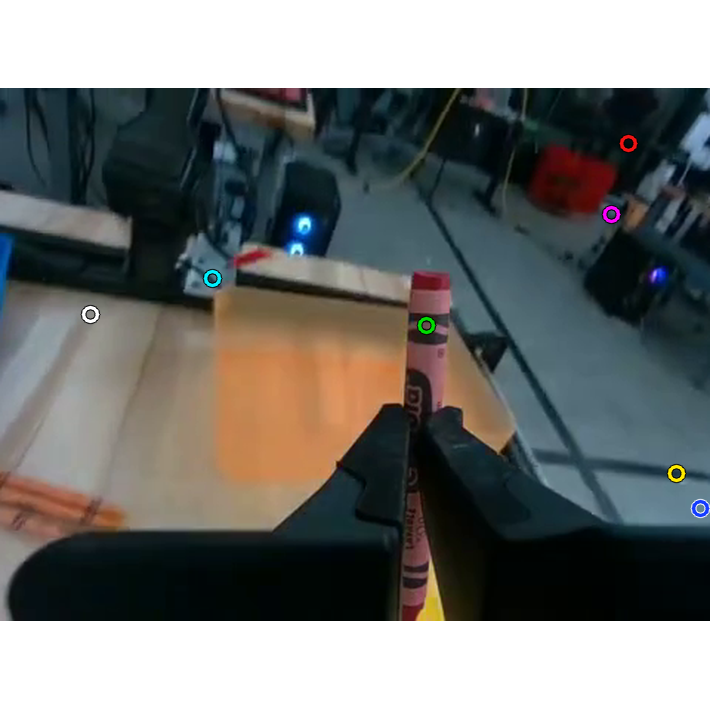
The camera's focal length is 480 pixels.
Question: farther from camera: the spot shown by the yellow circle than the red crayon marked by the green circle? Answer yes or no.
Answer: yes

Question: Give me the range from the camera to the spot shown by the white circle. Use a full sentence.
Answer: The distance between the lens and the spot shown by the white circle is 0.48 meters.

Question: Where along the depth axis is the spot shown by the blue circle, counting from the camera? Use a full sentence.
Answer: The spot shown by the blue circle appears at a camera distance of 1.88 meters.

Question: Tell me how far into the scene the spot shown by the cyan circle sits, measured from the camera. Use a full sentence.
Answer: The spot shown by the cyan circle is at a depth of 0.55 meters.

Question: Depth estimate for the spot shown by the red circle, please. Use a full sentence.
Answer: The distance from the camera to the spot shown by the red circle is 4.81 meters.

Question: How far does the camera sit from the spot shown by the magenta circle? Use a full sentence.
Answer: The spot shown by the magenta circle sits 5.28 meters from the camera.

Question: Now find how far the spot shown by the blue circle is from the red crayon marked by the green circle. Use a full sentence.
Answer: The straight-line distance between the red crayon marked by the green circle and the spot shown by the blue circle is 2.35 meters.

